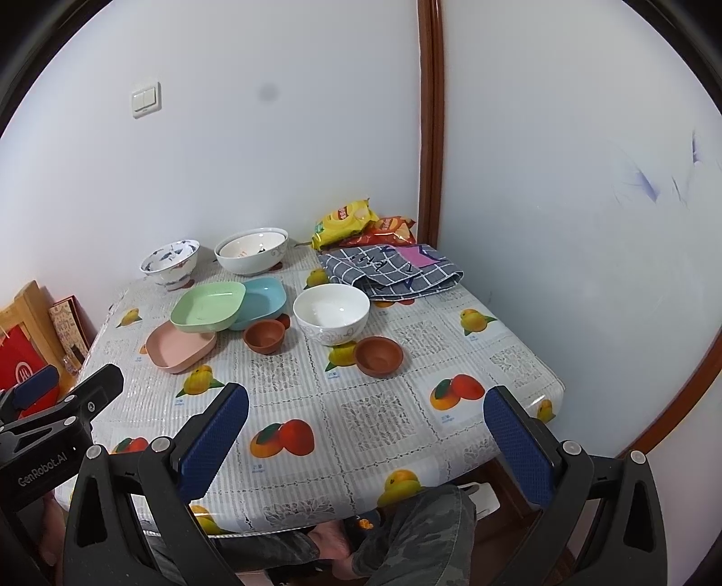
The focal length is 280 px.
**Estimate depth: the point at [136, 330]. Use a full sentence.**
In this image, the depth of the point at [136, 330] is roughly 45.6 centimetres.

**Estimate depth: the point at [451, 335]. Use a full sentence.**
In this image, the depth of the point at [451, 335] is roughly 46.3 centimetres.

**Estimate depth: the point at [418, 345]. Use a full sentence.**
In this image, the depth of the point at [418, 345] is roughly 44.3 centimetres.

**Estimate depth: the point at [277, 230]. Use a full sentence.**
In this image, the depth of the point at [277, 230] is roughly 70.5 centimetres.

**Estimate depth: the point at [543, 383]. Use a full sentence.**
In this image, the depth of the point at [543, 383] is roughly 36.4 centimetres.

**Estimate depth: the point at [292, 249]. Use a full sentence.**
In this image, the depth of the point at [292, 249] is roughly 75.1 centimetres.

